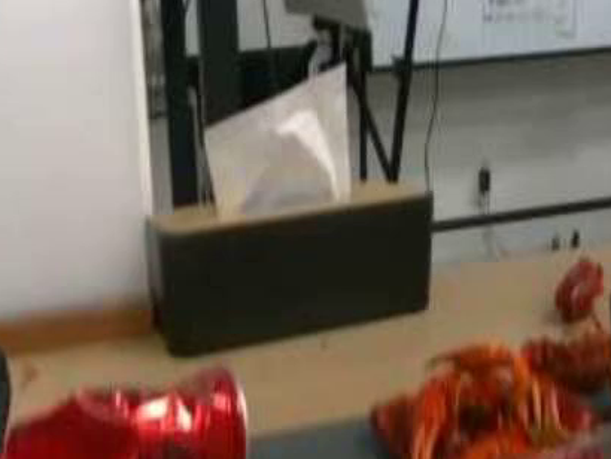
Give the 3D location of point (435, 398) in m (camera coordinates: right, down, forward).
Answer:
(0.072, 0.072, 0.413)

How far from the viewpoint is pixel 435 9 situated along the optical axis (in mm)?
2523

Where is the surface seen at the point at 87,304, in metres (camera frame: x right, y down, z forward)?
(-0.183, 0.047, 0.593)

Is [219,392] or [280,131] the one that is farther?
[280,131]

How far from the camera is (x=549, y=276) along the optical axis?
0.696m

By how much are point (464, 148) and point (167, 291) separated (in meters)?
2.459

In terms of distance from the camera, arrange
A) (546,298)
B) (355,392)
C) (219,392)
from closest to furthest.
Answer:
(219,392)
(355,392)
(546,298)

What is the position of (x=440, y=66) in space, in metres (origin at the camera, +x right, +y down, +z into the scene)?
(0.456, -0.419, 2.579)

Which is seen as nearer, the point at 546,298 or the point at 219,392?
the point at 219,392

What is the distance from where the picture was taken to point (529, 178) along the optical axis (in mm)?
3001

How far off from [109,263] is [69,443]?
26.9 centimetres

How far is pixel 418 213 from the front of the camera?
1.955 feet

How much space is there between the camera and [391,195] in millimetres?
594

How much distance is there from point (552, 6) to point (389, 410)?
96.94 inches

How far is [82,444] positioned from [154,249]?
0.233 m

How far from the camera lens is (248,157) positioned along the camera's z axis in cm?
56.3

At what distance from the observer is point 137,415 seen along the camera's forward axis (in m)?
0.349

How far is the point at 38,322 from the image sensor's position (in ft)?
1.907

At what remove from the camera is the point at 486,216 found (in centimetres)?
294.7

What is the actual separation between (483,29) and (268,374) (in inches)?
88.12

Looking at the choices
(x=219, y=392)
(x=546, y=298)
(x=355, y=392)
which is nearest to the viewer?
(x=219, y=392)

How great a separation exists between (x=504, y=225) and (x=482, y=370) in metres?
2.612

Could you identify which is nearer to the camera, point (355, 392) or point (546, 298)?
point (355, 392)
